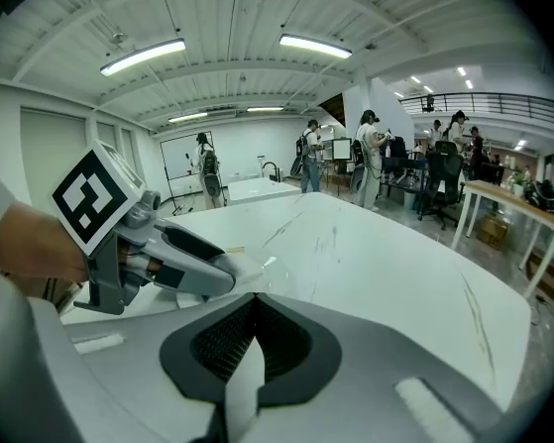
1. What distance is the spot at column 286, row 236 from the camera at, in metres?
about 0.313 metres
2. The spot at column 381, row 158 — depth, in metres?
about 2.001 metres
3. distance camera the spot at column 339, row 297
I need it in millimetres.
about 167 millimetres
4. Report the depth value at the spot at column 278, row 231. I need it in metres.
about 0.336 metres
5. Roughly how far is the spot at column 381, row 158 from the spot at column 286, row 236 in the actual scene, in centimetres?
about 252.5 centimetres
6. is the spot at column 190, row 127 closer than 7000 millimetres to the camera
yes
